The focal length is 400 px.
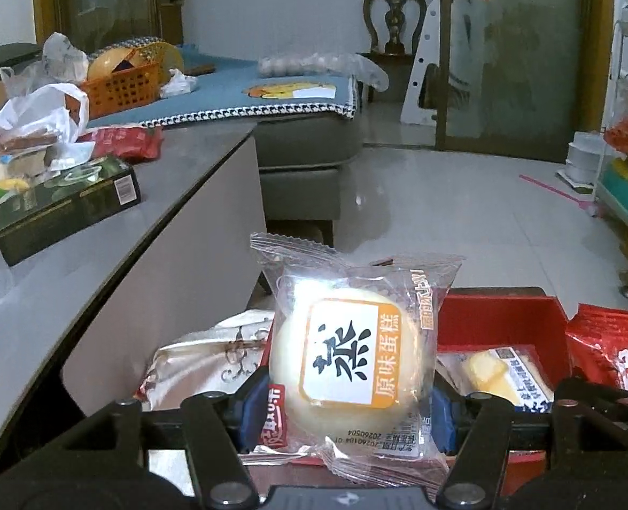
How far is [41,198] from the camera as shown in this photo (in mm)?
387

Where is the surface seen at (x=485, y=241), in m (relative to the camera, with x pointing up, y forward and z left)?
(0.043, 1.074, -0.491)

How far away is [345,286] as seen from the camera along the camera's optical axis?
138 mm

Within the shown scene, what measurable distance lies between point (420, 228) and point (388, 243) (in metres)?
0.136

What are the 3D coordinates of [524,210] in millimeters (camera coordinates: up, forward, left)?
(162, 1231, -718)

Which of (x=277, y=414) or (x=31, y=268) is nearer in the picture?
(x=277, y=414)

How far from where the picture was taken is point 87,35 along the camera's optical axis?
1.786 meters

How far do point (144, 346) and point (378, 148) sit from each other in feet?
5.336

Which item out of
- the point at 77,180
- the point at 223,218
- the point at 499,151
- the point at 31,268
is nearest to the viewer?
the point at 31,268

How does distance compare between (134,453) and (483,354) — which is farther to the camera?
(483,354)

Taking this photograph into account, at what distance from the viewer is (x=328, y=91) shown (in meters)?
0.856

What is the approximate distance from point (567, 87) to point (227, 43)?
2.487 m

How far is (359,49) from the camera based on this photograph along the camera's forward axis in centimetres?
268.4

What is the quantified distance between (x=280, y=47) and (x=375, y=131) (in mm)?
1343

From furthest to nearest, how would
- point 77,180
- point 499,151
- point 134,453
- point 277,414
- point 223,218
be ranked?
point 499,151 → point 223,218 → point 77,180 → point 277,414 → point 134,453

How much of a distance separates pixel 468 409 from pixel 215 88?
3.721 ft

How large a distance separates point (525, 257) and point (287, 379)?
1.059 m

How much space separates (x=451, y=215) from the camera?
3.998 feet

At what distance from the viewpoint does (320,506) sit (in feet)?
0.178

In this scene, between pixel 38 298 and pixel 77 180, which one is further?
pixel 77 180

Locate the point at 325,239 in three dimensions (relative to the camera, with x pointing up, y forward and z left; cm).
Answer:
(3.9, 102.2, -2.9)

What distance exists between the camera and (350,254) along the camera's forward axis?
1.057 meters

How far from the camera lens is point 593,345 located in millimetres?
126
